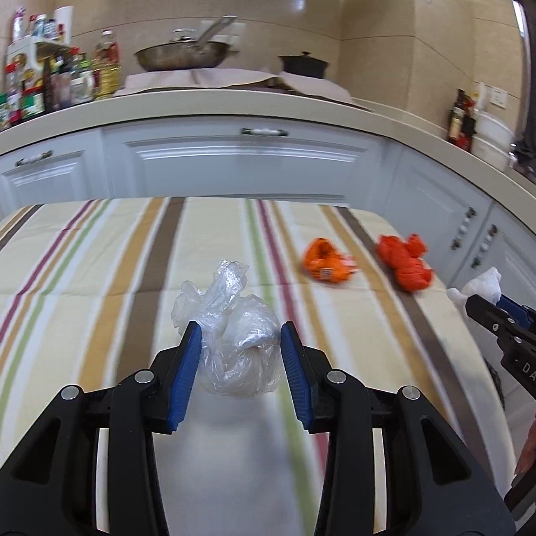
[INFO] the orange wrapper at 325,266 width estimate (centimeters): 5.5
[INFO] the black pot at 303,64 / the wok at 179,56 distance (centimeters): 42.0
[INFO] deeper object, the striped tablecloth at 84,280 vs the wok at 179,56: wok
